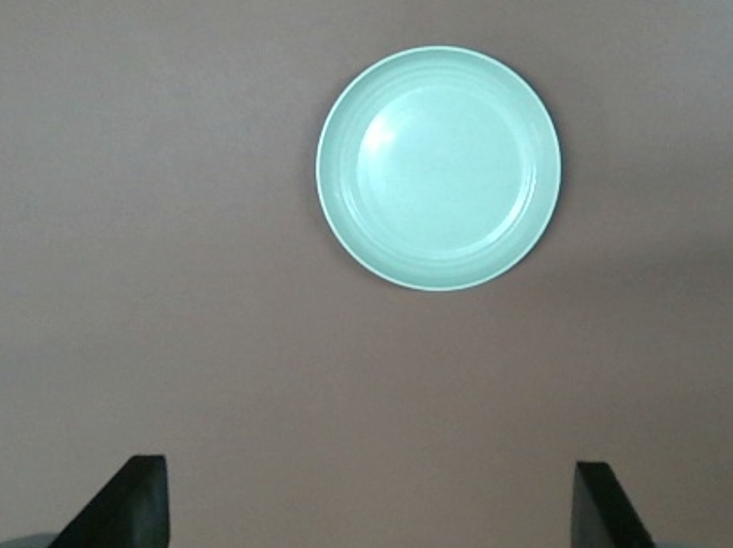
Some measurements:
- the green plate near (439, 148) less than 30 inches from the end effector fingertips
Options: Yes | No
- Yes
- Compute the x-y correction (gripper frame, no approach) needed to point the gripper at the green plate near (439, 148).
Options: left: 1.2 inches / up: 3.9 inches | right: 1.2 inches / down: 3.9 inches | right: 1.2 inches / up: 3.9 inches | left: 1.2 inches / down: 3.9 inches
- right: 1.2 inches / up: 3.9 inches
